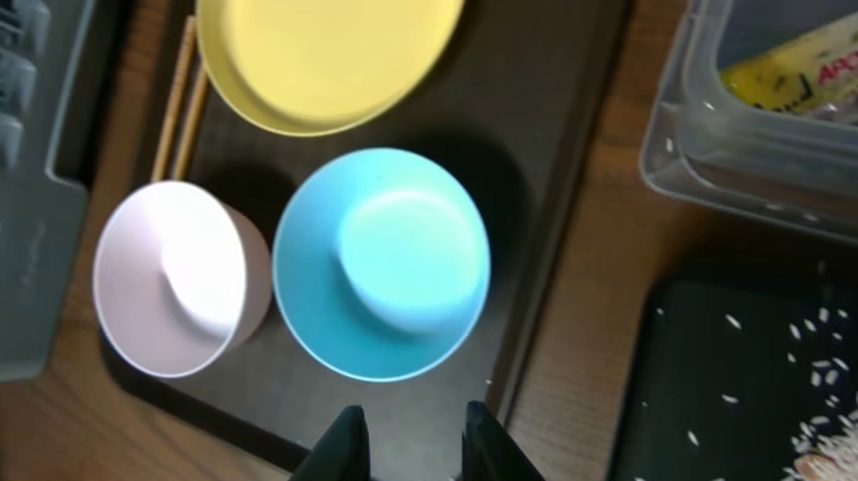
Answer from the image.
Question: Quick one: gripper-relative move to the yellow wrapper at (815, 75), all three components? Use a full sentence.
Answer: The three-part move needed to put the fingertips on the yellow wrapper at (815, 75) is 175 mm right, 60 mm up and 152 mm forward.

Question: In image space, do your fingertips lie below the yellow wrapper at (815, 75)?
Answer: Yes.

